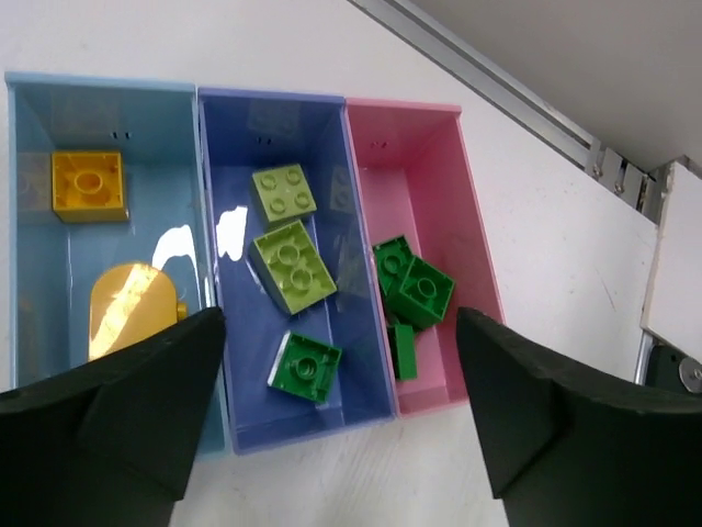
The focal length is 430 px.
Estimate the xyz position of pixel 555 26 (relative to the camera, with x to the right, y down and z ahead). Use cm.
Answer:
(17.8, -21.4, 37.5)

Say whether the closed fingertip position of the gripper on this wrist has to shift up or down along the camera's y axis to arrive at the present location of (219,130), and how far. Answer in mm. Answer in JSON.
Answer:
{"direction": "up", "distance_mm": 92}

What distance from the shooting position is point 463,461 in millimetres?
284

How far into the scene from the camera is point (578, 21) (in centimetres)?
36.5

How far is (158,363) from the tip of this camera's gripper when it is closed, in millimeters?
63

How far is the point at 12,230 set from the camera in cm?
16.4

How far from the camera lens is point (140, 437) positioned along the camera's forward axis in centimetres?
9.4

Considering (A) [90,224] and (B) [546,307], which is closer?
(A) [90,224]

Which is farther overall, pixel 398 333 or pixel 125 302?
pixel 398 333

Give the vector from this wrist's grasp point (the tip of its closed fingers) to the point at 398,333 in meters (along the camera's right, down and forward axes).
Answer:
(0.031, 0.020, 0.097)

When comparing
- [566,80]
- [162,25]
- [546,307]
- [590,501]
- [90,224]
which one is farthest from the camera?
[566,80]

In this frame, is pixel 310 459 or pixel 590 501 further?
pixel 310 459

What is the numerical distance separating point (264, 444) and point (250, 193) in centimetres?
15.5

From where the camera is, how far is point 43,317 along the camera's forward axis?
185mm

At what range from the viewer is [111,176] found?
0.23 m

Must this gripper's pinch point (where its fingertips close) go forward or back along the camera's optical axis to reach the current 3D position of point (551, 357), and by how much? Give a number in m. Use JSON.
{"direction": "back", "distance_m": 0.053}

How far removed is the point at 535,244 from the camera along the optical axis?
349mm

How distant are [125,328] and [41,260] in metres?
0.05

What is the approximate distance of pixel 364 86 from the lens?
0.33m

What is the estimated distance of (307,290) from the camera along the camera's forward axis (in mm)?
251

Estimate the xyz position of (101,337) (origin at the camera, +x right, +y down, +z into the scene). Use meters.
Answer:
(-0.117, 0.031, 0.196)

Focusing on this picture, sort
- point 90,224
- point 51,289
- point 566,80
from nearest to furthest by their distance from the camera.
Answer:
point 51,289 < point 90,224 < point 566,80

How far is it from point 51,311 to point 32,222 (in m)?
0.04

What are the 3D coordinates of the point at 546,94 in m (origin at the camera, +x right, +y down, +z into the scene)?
(0.191, -0.173, 0.422)

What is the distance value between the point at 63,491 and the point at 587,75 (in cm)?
47.5

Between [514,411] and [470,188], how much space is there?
0.18 meters

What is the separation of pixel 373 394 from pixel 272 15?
0.28m
